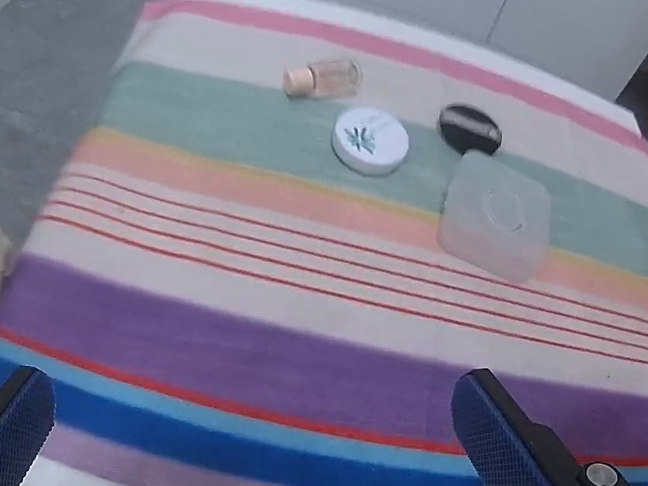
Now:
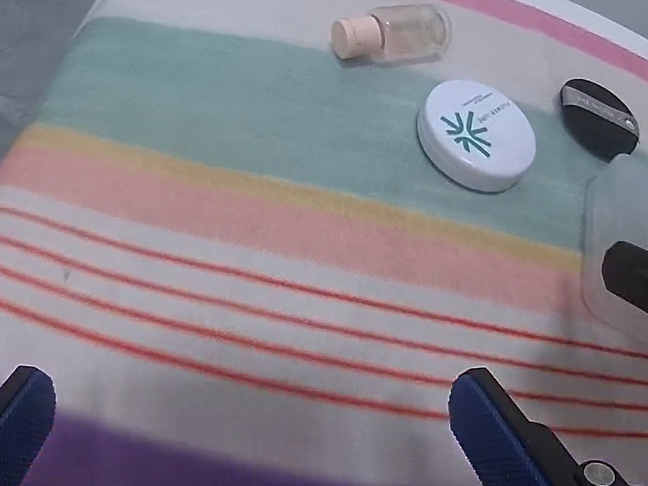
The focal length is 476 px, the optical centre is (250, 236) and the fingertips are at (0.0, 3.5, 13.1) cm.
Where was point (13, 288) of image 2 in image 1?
[90, 217]
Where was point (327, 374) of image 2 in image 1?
[272, 268]
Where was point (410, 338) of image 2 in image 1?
[321, 252]
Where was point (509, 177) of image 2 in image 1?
[385, 166]
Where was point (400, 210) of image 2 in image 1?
[318, 184]
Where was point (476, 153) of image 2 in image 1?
[364, 152]
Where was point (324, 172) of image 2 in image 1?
[273, 162]
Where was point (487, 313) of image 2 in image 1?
[370, 243]
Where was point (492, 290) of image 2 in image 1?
[374, 230]
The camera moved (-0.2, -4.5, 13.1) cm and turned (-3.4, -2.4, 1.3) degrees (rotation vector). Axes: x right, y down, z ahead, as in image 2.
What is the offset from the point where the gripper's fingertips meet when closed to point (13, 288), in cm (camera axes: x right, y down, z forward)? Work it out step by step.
Match in image 1: (90, 217)
Lens distortion: too large to triangulate
Estimated depth ≈ 16.0 cm
Right of the camera ≈ -8.8 cm
Down from the camera ≈ 1.9 cm
From the fingertips = (right, down, depth) - fingertips = (-8.8, 1.9, 16.0) - (0.0, 3.5, 13.1) = (-8.8, -1.6, 2.9) cm
If I closed now, would that point be between the fingertips? no
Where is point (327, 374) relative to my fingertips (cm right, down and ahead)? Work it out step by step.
Match in image 1: (272, 268)
Lens distortion: small
With the camera's turn undone = (272, 268) rotated by (3.4, 2.4, -1.3) degrees = (292, 239)
Shift in y = 239 - 374 = -135 px
Pixels from centre = 239 - 236 = 3 px
Depth = (focal length * move down - pixels from centre * move ahead) / shift = (476 * (-4.5) - 3 * 13.1) / (-135) = (-2142 - 39.3) / (-135) = -2181.3 / (-135) = 16.2 cm
Right of the camera ≈ 2.7 cm
Down from the camera ≈ 4.9 cm
From the fingertips = (right, down, depth) - fingertips = (2.7, 4.9, 16.2) - (0.0, 3.5, 13.1) = (2.7, 1.4, 3.1) cm
If I closed now, would that point be between the fingertips? no
